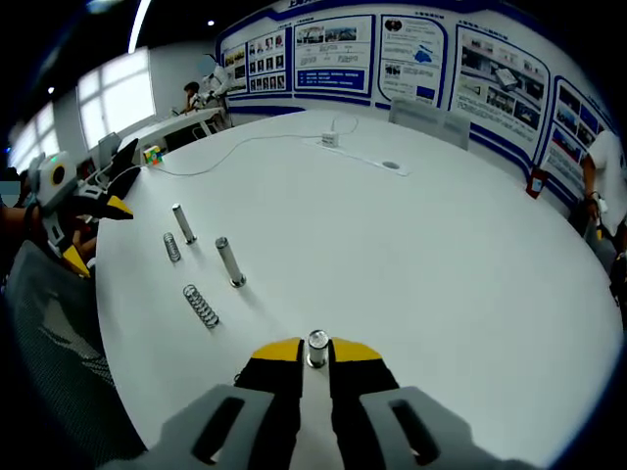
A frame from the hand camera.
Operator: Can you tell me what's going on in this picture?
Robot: My gripper is at a small metal part on a white table with springs and pins, in a room with posters along the wall.
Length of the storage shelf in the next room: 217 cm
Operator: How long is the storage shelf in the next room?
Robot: The storage shelf in the next room is 217 cm long.
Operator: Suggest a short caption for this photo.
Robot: Gripper over pins and springs
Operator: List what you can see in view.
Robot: Metal pins, springs, white table, cable, grippers, wall posters, windows, people
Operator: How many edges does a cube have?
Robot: A cube has 12 edges.
Operator: What's the additional depth of the surface at (244, 117) compared with the surface at (405, 309)? A rough figure will do. Reply in plain English.
Robot: Close to 312 centimeters.
